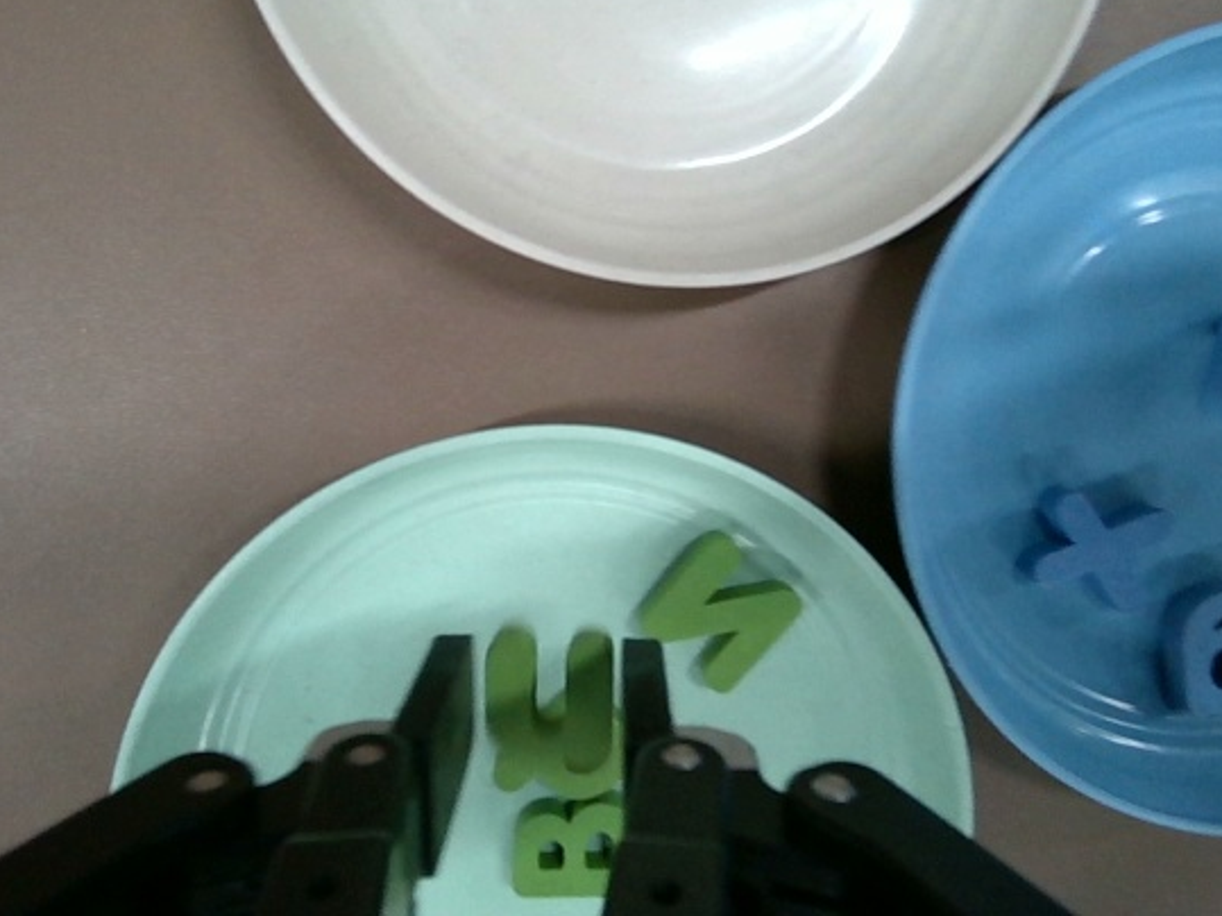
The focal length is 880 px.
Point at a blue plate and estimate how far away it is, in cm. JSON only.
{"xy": [1109, 388], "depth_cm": 22.9}
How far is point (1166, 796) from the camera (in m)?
0.216
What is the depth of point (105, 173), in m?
0.206
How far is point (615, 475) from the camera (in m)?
0.208
